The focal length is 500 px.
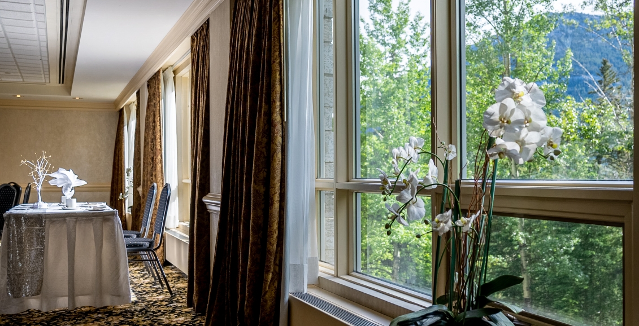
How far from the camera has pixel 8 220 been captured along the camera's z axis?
4156mm

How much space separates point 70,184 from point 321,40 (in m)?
3.56

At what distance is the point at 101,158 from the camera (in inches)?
447

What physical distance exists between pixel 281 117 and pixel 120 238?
2281mm

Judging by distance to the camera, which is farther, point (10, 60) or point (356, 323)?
point (10, 60)

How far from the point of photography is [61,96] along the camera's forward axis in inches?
385

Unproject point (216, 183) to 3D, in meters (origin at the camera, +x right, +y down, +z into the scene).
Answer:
(-0.88, 0.17, 4.27)

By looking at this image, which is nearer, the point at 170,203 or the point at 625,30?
the point at 625,30

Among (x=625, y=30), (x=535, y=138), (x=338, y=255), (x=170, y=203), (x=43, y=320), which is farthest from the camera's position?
(x=170, y=203)

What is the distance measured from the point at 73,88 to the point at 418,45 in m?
8.28

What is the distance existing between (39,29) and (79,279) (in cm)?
302

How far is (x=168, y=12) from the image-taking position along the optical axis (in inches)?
187

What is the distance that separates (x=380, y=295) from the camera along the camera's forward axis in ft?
8.08

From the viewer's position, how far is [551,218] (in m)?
1.68

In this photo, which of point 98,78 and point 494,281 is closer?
point 494,281

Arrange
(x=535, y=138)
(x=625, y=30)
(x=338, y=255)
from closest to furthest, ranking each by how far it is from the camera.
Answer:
(x=535, y=138) < (x=625, y=30) < (x=338, y=255)

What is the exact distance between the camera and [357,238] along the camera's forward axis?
2.84 m

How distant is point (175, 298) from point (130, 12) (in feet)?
8.92

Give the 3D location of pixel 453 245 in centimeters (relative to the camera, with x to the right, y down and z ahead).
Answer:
(42, 26, 156)

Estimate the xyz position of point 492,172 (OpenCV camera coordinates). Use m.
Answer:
(0.52, 0.03, 1.51)

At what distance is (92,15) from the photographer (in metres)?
4.76

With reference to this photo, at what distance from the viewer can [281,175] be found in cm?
295

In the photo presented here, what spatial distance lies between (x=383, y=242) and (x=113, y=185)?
9.30 metres
